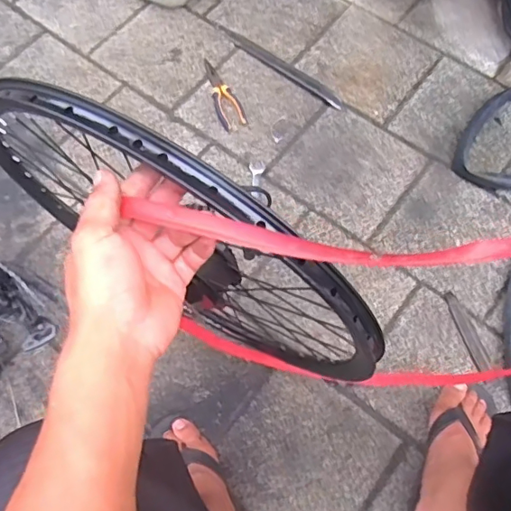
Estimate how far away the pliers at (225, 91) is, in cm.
109.4
